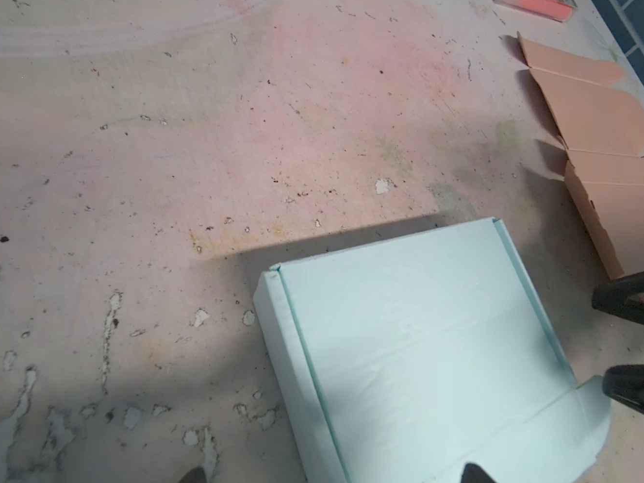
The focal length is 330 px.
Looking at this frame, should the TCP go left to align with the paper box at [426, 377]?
No

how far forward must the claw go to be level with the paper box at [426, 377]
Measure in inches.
2

